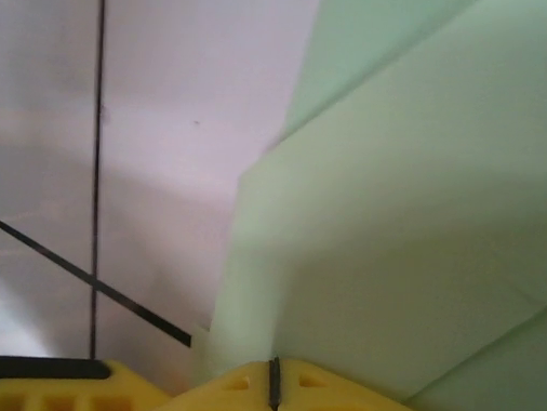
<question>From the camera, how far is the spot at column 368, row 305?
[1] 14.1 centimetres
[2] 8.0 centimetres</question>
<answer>[2] 8.0 centimetres</answer>
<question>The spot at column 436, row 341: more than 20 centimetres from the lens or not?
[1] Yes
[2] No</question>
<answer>[2] No</answer>
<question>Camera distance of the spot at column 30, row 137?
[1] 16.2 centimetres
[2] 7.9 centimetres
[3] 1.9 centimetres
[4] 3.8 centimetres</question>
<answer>[1] 16.2 centimetres</answer>
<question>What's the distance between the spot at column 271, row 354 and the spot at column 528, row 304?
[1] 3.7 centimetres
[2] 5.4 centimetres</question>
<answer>[2] 5.4 centimetres</answer>
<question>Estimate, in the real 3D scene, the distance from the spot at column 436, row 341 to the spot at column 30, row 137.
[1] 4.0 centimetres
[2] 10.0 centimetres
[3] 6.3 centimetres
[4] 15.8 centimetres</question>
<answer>[4] 15.8 centimetres</answer>
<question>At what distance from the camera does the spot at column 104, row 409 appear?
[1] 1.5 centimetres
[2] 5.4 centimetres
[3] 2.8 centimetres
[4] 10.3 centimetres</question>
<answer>[4] 10.3 centimetres</answer>
